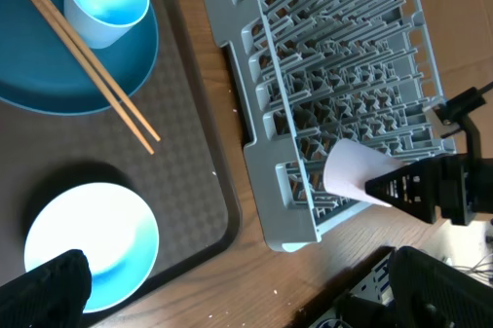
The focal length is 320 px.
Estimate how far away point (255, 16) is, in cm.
40.4
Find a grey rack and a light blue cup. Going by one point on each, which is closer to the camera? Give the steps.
Grey rack: pixel (339, 81), depth ≈ 60.2 cm
Light blue cup: pixel (105, 1), depth ≈ 34.4 cm
Comparison: 34.4 < 60.2
Closer: light blue cup
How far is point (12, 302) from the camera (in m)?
0.07
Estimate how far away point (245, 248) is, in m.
0.46
